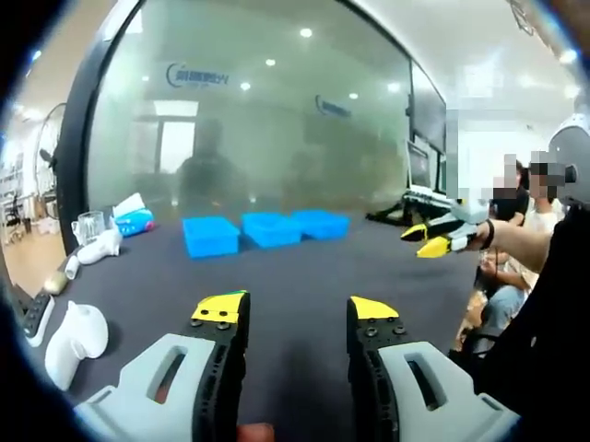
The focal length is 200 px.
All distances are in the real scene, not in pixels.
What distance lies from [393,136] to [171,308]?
139.9 cm

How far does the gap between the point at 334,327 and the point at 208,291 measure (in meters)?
0.19

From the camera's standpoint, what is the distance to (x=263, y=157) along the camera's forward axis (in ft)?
2.31

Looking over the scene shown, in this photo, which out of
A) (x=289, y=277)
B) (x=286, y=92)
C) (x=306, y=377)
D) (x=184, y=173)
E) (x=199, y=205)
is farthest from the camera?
(x=286, y=92)

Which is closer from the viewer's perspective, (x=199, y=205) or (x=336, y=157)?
(x=199, y=205)

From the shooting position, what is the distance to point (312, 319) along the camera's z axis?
8.89 inches

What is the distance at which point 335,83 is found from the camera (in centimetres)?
80.5

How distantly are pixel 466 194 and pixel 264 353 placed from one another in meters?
0.39

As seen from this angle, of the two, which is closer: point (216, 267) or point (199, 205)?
point (216, 267)

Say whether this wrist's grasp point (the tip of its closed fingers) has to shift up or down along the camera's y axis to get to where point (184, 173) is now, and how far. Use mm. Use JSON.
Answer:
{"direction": "up", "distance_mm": 188}

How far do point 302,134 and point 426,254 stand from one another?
679mm

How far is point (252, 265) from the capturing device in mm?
367

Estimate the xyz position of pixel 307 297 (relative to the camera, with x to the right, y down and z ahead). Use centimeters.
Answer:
(0.8, 12.5, 27.7)

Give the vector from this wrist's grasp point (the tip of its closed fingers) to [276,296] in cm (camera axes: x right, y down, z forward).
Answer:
(-3.6, 7.2, 15.2)

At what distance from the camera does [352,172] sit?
3.224 feet

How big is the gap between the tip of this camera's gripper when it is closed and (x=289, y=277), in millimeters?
220

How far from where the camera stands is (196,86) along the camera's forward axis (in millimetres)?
494

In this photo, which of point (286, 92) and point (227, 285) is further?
point (286, 92)

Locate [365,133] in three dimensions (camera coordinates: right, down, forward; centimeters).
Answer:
(35.4, -45.7, 98.3)

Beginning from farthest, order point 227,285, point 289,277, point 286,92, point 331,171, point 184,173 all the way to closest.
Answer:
point 331,171 > point 286,92 > point 184,173 > point 289,277 > point 227,285

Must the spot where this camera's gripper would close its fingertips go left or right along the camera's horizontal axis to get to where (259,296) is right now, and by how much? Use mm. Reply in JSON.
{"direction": "left", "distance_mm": 60}

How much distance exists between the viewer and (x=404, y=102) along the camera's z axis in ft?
3.84

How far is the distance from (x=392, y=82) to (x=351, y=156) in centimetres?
75.4

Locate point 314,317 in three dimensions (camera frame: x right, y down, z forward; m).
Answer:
(0.017, 0.134, 0.232)

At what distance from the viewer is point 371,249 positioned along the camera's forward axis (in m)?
0.49

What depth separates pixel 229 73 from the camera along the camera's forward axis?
21.36 inches

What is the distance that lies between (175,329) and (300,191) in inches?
28.36
